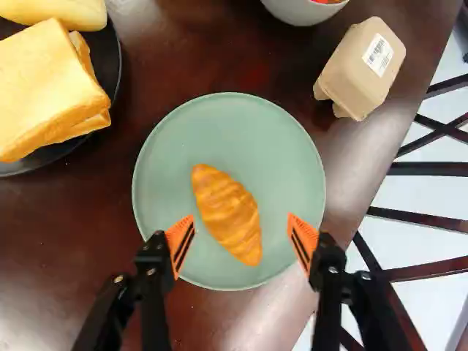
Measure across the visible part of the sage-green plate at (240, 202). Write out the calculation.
True span ≈ 25.1 cm
Edges: (165, 116), (292, 263)
Span in the image = √((292 − 165)² + (263 − 116)²) = 194 px
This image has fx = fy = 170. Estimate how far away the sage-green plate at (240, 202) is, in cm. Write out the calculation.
Distance from the camera = focal length × true span ÷ span in the image = 170 × 25.1 ÷ 194 = 22.0 cm
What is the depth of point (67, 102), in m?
0.152
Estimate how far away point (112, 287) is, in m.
0.106
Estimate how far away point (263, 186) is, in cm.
24.6
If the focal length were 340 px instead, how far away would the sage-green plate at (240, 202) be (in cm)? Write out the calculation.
Distance from the camera = focal length × true span ÷ span in the image = 340 × 25.1 ÷ 194 = 44.0 cm
